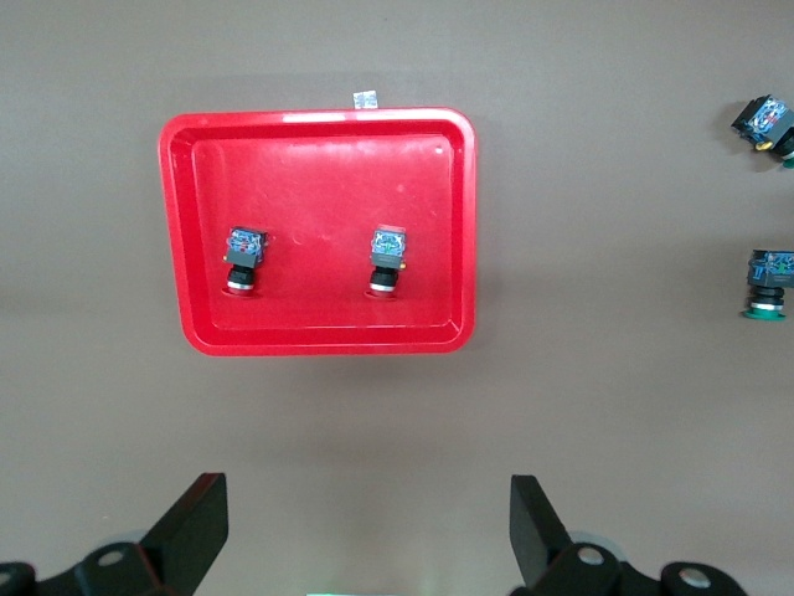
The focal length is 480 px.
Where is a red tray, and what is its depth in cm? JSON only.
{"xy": [315, 179], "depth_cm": 53.2}
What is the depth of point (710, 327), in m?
0.569
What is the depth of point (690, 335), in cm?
57.2
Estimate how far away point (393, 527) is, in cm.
64.1
